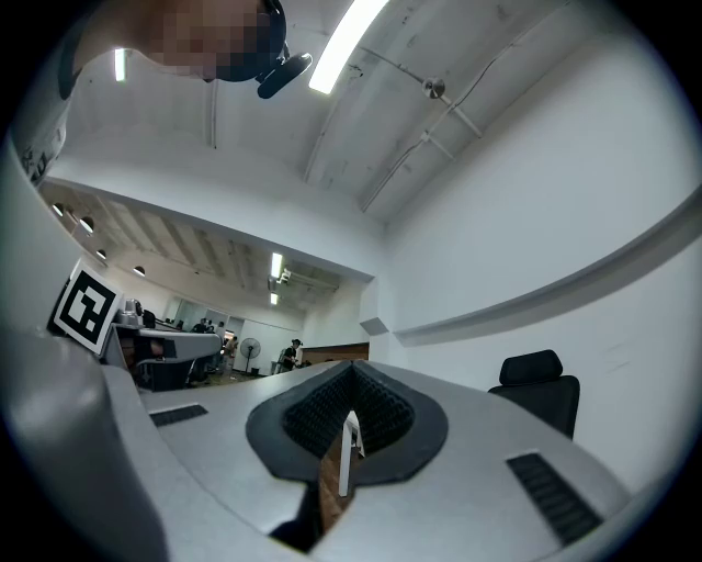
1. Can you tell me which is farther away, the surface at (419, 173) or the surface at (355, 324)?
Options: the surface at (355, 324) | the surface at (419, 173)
the surface at (355, 324)
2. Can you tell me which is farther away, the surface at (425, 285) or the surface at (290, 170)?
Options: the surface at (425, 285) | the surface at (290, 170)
the surface at (290, 170)
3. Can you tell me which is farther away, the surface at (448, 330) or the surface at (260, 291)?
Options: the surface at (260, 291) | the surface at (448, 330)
the surface at (260, 291)
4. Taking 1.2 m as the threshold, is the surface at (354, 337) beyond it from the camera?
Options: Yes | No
Yes
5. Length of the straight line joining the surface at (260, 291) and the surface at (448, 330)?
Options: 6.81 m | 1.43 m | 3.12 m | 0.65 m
6.81 m
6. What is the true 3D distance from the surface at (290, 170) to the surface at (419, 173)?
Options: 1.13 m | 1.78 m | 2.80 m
1.78 m
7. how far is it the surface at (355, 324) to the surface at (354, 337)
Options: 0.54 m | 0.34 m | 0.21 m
0.21 m
